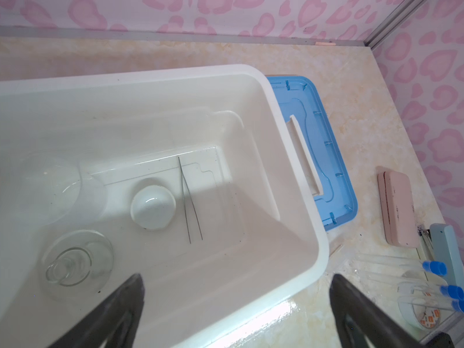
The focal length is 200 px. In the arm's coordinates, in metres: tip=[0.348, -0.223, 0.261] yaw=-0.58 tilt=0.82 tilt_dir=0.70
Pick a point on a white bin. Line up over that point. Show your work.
White bin: at (144, 75)
Spot straight below the gripper: (188, 253)
Gap right in the image: about -0.069 m
Gap up in the image: about 0.168 m
Image right, in the arm's axes = (cos(yaw), sin(yaw)) = (cos(-0.58), sin(-0.58)) = (0.836, -0.548)
Image up, in the arm's axes = (-sin(yaw), cos(yaw)) = (0.548, 0.836)
Move = gap right * image right + gap up * image up = -0.069 * (0.836, -0.548) + 0.168 * (0.548, 0.836) = (0.034, 0.178) m
Target = tip + move = (0.348, -0.223) + (0.034, 0.178) = (0.382, -0.045) m
Length of the move = sqrt(0.034^2 + 0.178^2) = 0.181 m
Lined up already (within 0.02 m)? 0.181 >= 0.02, so no
